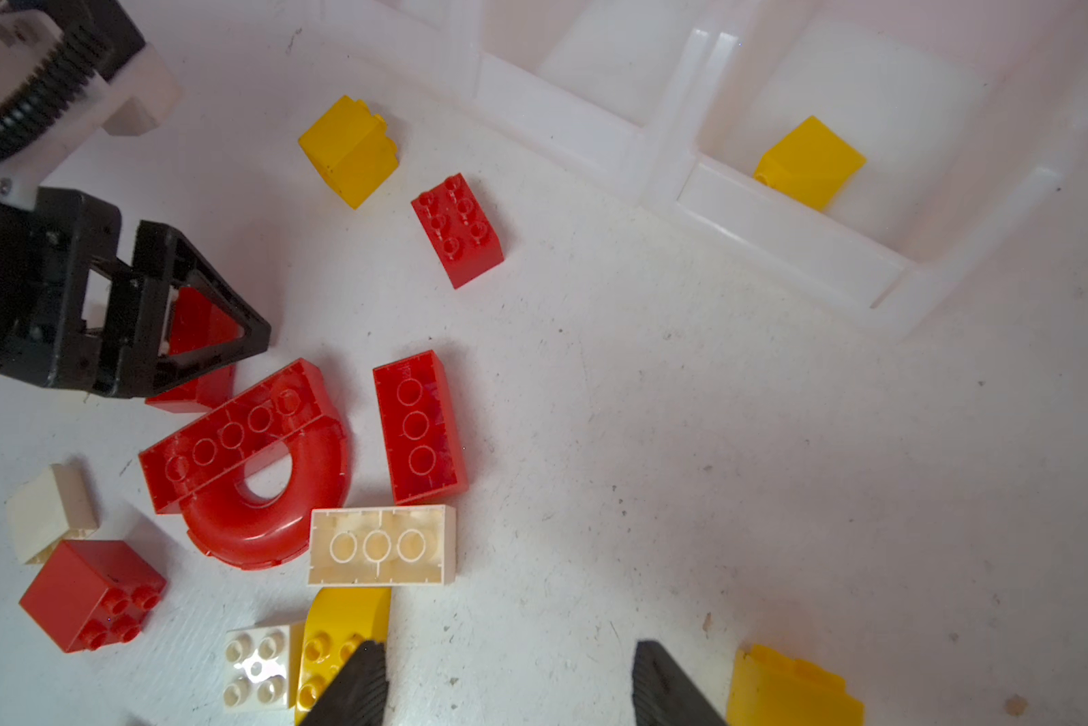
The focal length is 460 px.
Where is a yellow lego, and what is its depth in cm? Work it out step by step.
Position in the image: (348, 147)
Edges: (323, 178), (382, 119)
Span in pixels = sqrt((382 - 323)**2 + (178 - 119)**2) = 83 px
Actual span ~ 4.6 cm
Depth = focal length * actual span / span in pixels = 460 * 4.6 / 83 = 25.5 cm
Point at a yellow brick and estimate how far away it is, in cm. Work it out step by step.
Position in the image: (807, 166)
Edges: (780, 141), (837, 192)
Span in pixels = sqrt((837 - 780)**2 + (192 - 141)**2) = 76 px
Actual span ~ 3.3 cm
Depth = focal length * actual span / span in pixels = 460 * 3.3 / 76 = 20.0 cm
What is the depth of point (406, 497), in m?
0.22
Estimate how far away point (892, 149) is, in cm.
23.4
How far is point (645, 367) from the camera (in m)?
0.23
